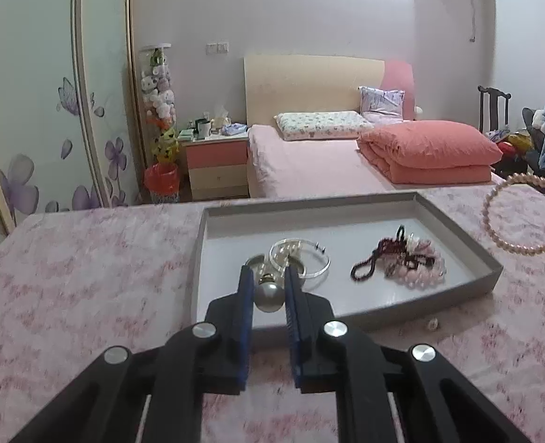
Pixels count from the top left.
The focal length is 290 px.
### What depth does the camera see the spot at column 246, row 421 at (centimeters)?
17.2 cm.

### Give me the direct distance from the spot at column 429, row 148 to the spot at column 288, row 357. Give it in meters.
1.268 m.

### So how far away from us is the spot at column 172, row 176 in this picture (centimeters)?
191.5 cm.

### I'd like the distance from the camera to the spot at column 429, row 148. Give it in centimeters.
117.1 cm.

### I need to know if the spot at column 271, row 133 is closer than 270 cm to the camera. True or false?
True.

